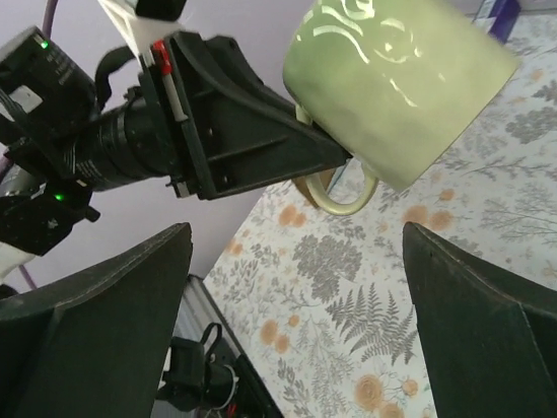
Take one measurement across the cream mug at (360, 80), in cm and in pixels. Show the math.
True size: about 8.6 cm
Edges: (299, 26), (442, 153)
Size in the image = sqrt((442 - 299)^2 + (153 - 26)^2) = 191 px
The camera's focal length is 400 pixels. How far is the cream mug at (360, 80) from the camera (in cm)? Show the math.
Depth = focal length * true size / size in the image = 400 * 8.6 / 191 = 18.0 cm
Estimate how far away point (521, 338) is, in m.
0.07
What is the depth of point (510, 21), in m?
0.62
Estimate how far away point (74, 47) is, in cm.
66.9
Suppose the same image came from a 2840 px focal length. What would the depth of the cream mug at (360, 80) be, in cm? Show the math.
Depth = focal length * true size / size in the image = 2840 * 8.6 / 191 = 127.9 cm
